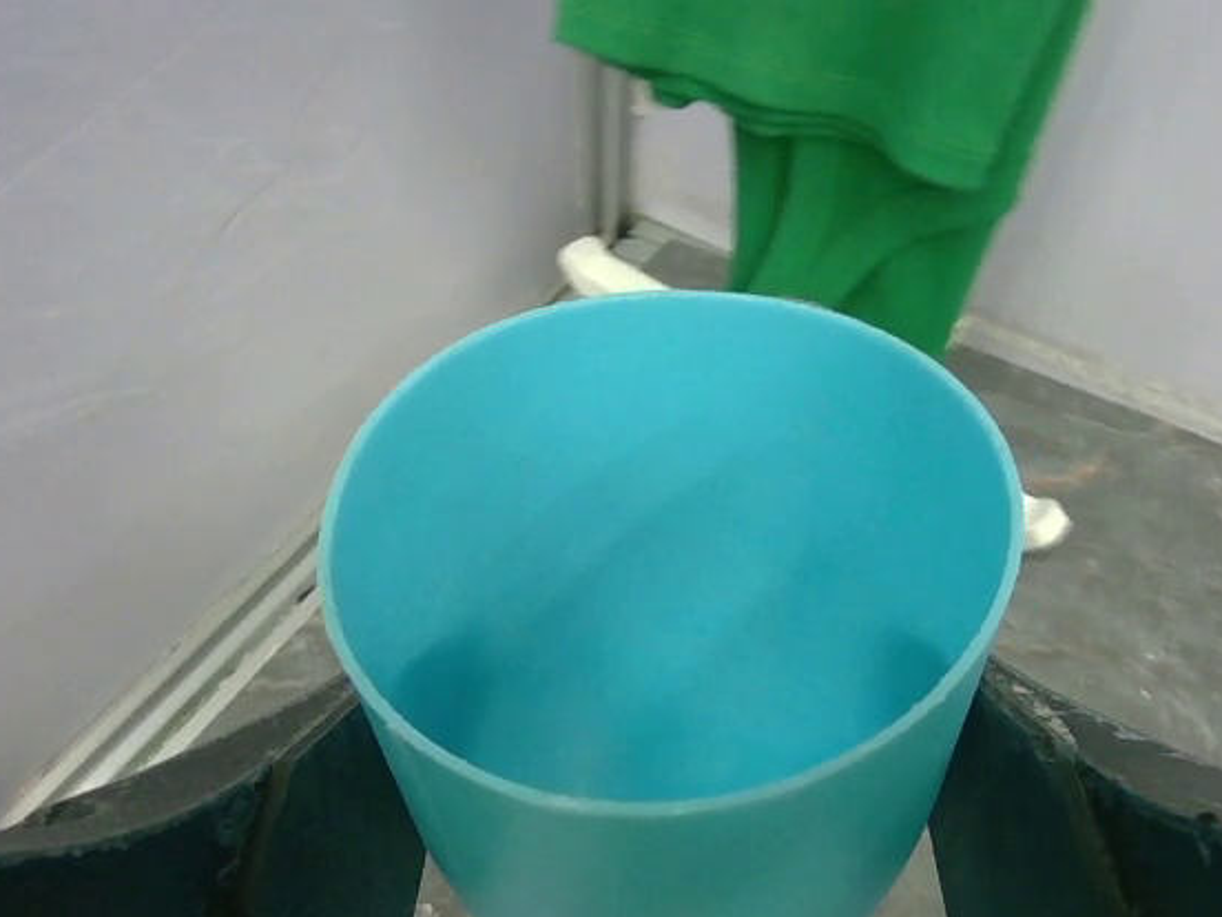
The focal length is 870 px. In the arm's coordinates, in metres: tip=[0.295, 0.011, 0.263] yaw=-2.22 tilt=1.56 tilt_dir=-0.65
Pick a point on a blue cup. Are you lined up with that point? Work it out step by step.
Blue cup: at (671, 552)
Spot straight below the gripper: (671, 692)
Offset right in the image: about -0.002 m
Offset up in the image: about 0.015 m
Image right, in the arm's axes = (cos(yaw), sin(yaw)) = (cos(-2.22), sin(-2.22)) = (-0.605, -0.797)
Image up, in the arm's axes = (-sin(yaw), cos(yaw)) = (0.797, -0.605)
Move = offset right * image right + offset up * image up = -0.002 * (-0.605, -0.797) + 0.015 * (0.797, -0.605) = (0.013, -0.007) m
New position = tip + move = (0.295, 0.011) + (0.013, -0.007) = (0.308, 0.004) m
Length of the move = sqrt(0.013^2 + (-0.007)^2) = 0.015 m
Lined up (within 0.02 m)? 0.015 < 0.02, so yes
